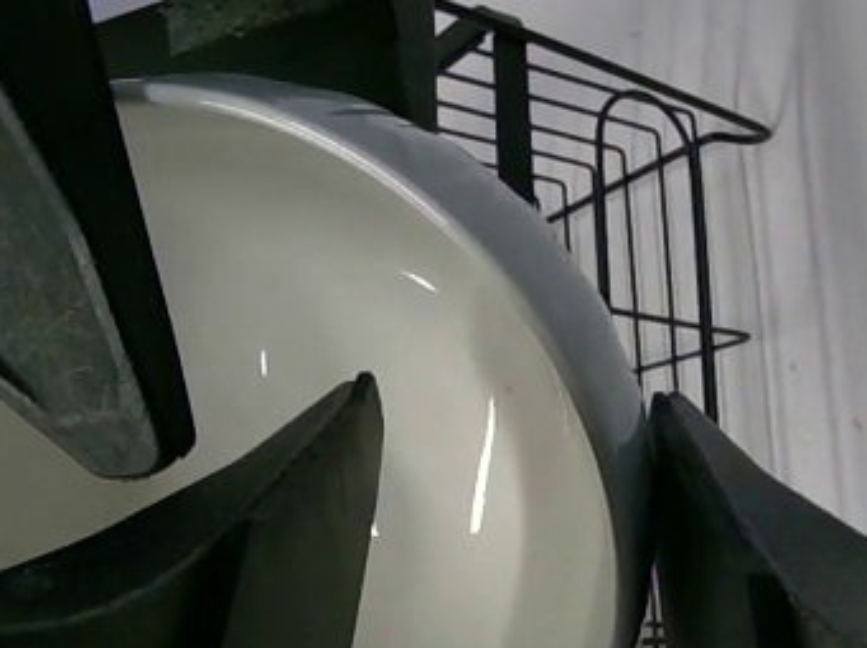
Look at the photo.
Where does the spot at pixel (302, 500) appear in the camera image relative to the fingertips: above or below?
Below.
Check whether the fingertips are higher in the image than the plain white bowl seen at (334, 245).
No.
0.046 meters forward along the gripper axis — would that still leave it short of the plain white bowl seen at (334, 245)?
No.
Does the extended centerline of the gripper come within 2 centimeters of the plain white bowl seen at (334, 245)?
No.
